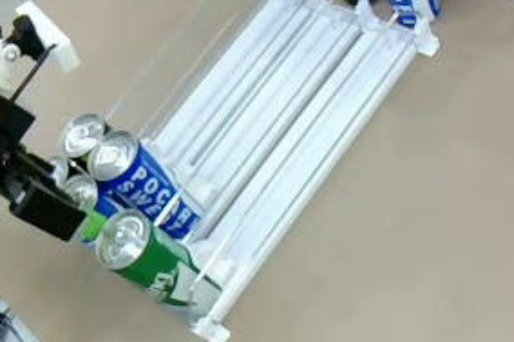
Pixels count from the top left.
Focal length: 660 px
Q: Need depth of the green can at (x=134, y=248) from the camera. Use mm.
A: The camera is 510 mm from the green can at (x=134, y=248).
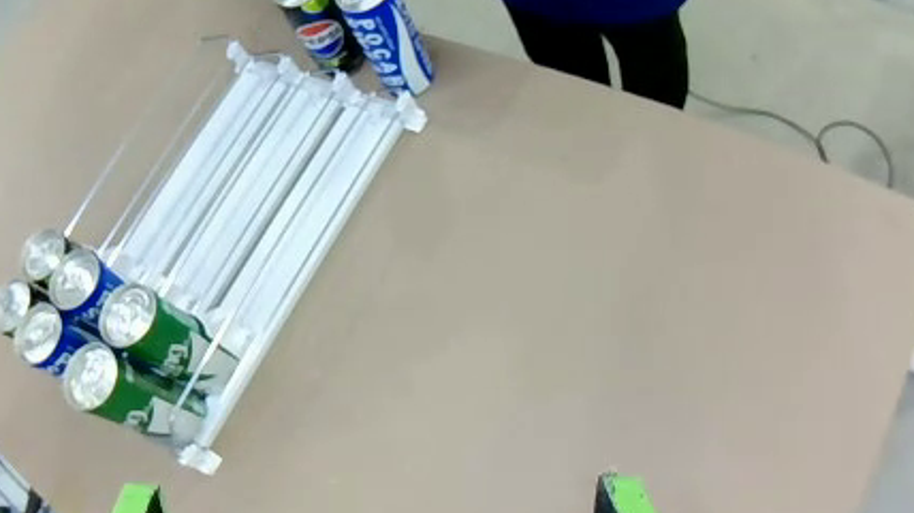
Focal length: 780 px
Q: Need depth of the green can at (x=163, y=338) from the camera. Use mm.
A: The camera is 566 mm from the green can at (x=163, y=338).
